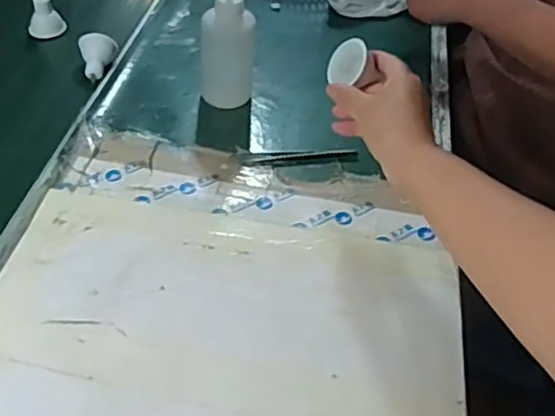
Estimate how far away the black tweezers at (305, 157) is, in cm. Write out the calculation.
Opposite edges: (237, 157), (358, 154)
Actual span across the line of sight ≈ 13.1 cm
Span in pixels = √((358 - 237)² + (157 - 154)²) = 121 px
Focal length ≈ 620 px
Distance = focal length · actual span / span in pixels = 620 · 13.1 / 121 = 67.1 cm
